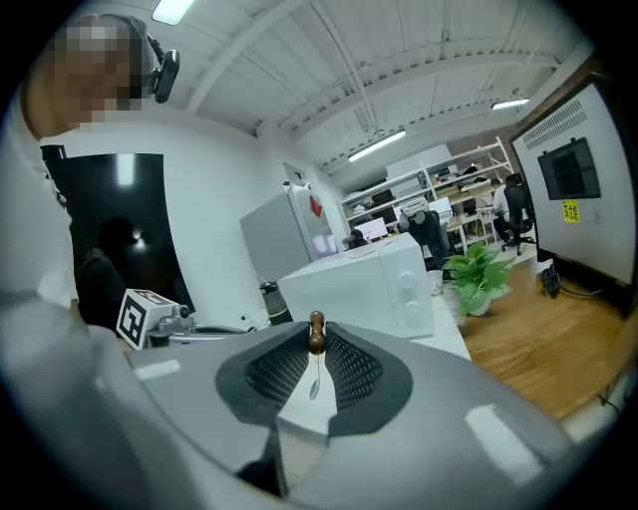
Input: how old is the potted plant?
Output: can't tell from a photo
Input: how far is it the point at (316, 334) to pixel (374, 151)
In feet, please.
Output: 13.5 ft.
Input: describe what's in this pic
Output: A fisheye view from a gripper in a bright workshop-like office, with a brown rounded object at the gripper's jaws, a white boxy appliance, a leafy green plant, shelving, and a person close by on the left.
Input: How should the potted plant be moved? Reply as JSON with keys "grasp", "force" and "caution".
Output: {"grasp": "hold the pot, not the leaves", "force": "gentle but firm", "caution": "keep it upright so soil doesn't spill"}
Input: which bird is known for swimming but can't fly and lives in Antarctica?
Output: penguin
